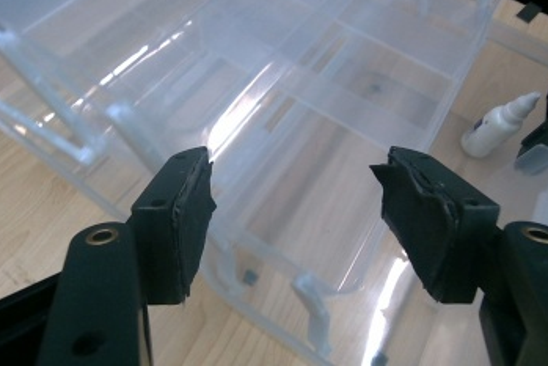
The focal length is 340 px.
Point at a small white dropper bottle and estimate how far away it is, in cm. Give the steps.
Pixel: (500, 124)
Endpoints: (468, 153), (534, 92)
Apparent size = sqrt((534 - 468)^2 + (153 - 92)^2) = 90 px
Physical size ≈ 8.2 cm
Distance from the camera = focal length * physical size / apparent size = 340 * 8.2 / 90 = 31.0 cm
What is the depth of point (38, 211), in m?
0.290
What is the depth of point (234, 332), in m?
0.263
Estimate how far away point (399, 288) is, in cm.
28.9
